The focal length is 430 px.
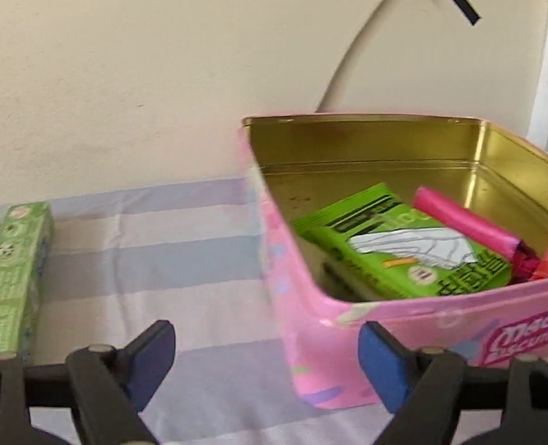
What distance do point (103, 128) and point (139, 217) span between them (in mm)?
108

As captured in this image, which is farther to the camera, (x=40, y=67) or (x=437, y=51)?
(x=437, y=51)

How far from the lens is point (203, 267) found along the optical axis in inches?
12.63

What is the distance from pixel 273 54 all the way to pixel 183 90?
9.9cm

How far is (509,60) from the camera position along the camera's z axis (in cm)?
51.4

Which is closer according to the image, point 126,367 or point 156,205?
point 126,367

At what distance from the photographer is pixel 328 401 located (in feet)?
0.691

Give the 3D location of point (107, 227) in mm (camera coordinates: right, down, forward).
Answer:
(-149, 4, 367)

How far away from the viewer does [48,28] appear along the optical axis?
1.116 ft

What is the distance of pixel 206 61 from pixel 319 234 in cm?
22.8

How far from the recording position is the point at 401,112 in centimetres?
50.8

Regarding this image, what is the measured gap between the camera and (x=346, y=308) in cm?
18.0

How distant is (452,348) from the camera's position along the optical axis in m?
0.200

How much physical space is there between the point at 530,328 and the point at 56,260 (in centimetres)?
34.0

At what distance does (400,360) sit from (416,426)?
0.038m

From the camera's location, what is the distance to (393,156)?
1.618 ft

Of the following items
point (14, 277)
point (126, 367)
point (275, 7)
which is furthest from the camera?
point (275, 7)

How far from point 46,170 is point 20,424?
41.1cm

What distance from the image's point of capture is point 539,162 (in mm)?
400

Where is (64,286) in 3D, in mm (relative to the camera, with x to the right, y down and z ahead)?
(-155, 47, 291)

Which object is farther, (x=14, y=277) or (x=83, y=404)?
(x=14, y=277)

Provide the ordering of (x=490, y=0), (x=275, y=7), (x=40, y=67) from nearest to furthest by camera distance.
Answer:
(x=40, y=67)
(x=275, y=7)
(x=490, y=0)

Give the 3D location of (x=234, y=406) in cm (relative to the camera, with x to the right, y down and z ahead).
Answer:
(-2.1, 9.7, 21.3)
